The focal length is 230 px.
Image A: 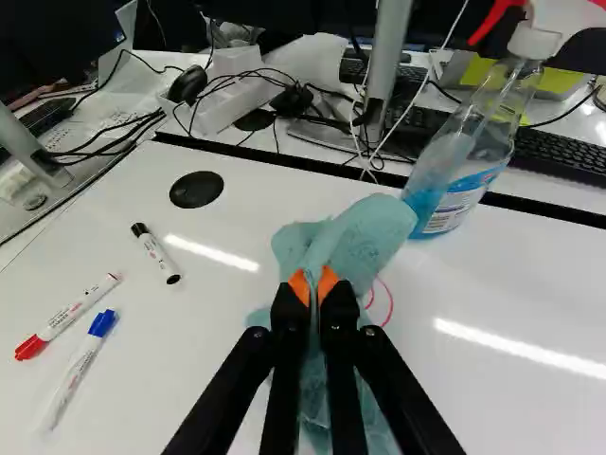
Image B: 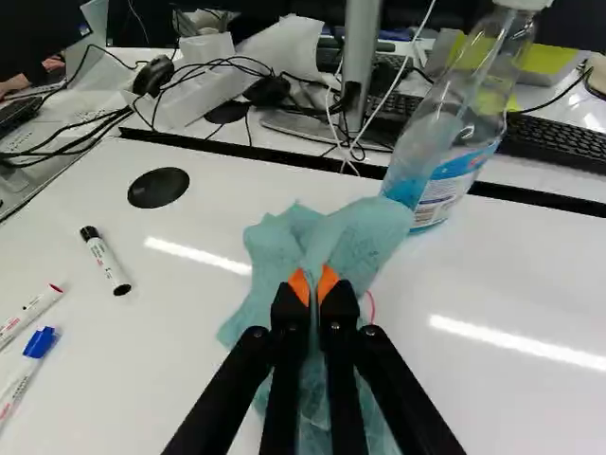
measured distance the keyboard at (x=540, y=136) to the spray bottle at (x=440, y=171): 303 millimeters
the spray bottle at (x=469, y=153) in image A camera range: 214 millimeters
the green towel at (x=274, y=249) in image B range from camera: 199 millimeters
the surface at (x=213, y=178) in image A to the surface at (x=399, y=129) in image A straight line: 334 millimeters
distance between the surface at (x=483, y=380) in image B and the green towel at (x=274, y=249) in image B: 215 millimeters
